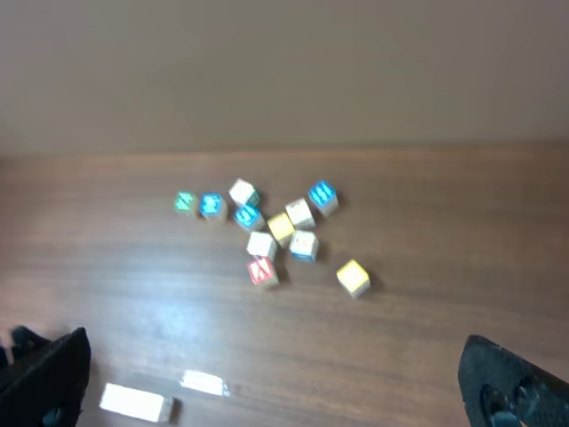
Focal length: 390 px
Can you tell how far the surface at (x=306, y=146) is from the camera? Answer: 65.0 cm
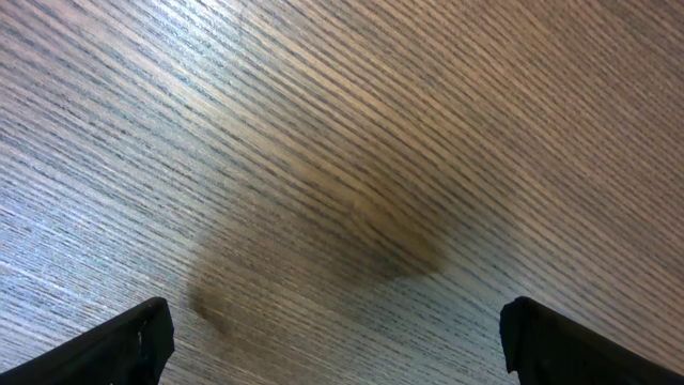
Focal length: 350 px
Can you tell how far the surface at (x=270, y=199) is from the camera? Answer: 10.7 cm
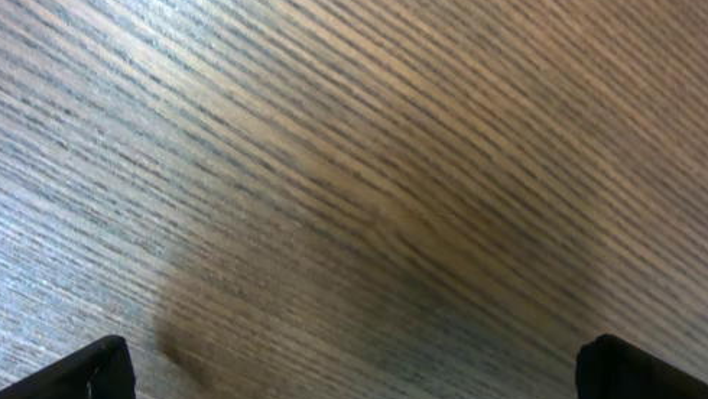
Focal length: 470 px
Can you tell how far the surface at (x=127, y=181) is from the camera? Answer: 10.4 cm
